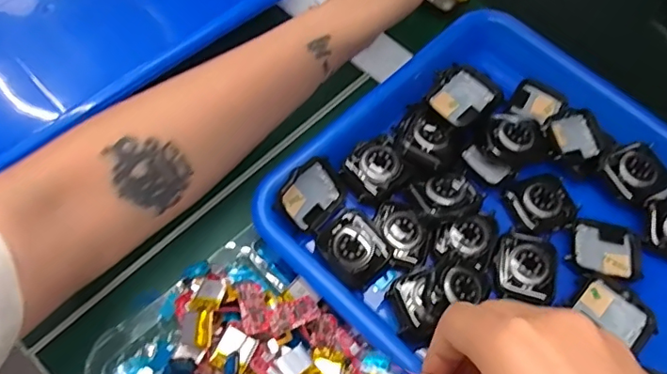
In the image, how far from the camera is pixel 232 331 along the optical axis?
28.4 cm

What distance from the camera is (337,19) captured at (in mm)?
322

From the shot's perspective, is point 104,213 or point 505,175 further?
point 505,175

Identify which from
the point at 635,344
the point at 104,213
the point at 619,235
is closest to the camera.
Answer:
the point at 104,213

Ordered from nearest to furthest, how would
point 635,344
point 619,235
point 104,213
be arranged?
point 104,213
point 635,344
point 619,235

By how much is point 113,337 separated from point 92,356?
0.014 meters

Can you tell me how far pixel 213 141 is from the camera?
0.297 m

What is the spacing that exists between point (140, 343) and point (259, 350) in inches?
2.96

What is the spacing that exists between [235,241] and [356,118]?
11.0 centimetres

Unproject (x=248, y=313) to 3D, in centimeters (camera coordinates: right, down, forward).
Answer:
(-4.6, 6.9, 29.0)

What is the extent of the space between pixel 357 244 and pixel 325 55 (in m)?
0.117

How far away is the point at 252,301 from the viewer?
0.969 ft

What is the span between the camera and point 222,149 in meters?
0.302

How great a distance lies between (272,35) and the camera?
0.322m

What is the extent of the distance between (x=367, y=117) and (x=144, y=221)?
5.98 inches

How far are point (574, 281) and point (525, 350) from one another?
159 mm

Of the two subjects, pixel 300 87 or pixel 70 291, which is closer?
pixel 70 291

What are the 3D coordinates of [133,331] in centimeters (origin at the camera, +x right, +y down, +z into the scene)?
(-11.5, 8.3, 30.4)

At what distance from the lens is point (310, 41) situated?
317 millimetres

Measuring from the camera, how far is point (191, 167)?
0.292 meters

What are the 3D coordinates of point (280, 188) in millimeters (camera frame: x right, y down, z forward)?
(-31, 1, 315)

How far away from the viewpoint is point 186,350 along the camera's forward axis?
0.296 metres
